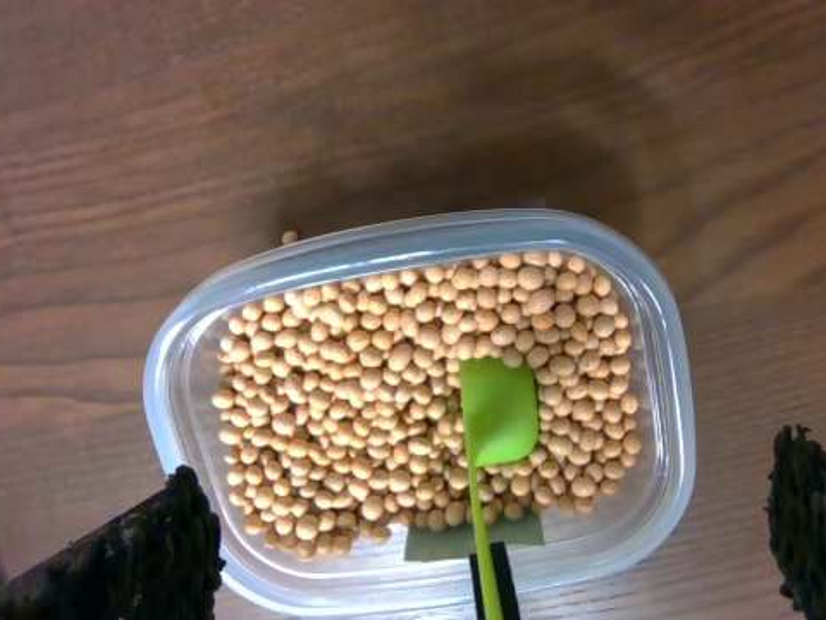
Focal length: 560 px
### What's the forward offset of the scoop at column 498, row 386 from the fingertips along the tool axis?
7.7 centimeters

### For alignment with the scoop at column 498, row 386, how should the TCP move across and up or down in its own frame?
0.8 centimeters right, then 2.4 centimeters down

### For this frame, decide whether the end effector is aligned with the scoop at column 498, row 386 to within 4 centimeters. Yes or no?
yes

